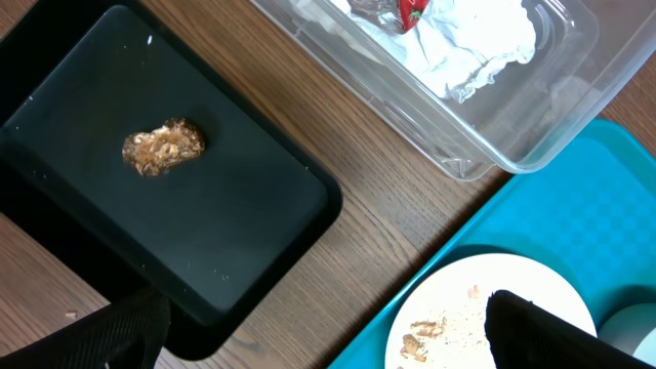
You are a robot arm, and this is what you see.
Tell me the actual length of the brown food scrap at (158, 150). 6.6 centimeters
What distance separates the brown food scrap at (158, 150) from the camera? 27.2 centimeters
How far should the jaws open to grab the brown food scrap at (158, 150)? 3.3 centimeters
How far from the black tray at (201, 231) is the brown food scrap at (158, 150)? 7.8 centimeters
